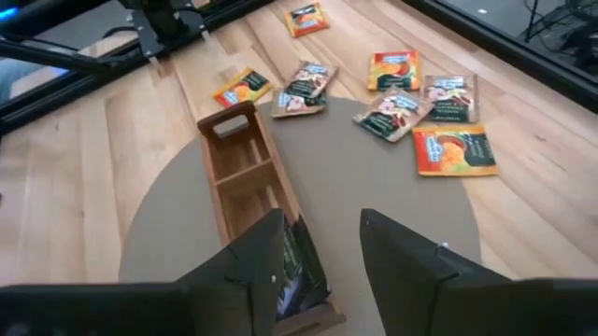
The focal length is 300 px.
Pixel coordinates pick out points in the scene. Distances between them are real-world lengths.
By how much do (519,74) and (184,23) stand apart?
54.1cm

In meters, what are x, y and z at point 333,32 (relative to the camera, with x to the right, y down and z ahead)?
(0.060, -0.224, 0.491)

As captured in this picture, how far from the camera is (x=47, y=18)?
0.71m

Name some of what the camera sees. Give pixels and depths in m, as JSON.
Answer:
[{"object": "dark packet", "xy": [301, 257], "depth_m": 0.223}]

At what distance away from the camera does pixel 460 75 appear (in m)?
0.38

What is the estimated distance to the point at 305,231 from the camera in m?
0.24

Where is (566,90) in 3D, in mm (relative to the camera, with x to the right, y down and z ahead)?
(298, -88, 330)

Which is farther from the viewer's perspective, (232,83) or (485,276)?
(232,83)

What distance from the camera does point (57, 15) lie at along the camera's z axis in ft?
2.35

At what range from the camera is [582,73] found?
33.1 centimetres

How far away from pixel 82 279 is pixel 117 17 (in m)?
0.64

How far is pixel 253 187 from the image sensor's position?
0.33 meters

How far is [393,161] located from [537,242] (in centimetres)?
14.5

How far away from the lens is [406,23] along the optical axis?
0.46m

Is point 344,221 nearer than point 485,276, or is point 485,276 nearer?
point 485,276

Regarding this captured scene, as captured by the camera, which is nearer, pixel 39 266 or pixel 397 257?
pixel 397 257

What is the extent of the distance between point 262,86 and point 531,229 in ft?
1.20

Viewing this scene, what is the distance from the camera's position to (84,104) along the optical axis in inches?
21.31
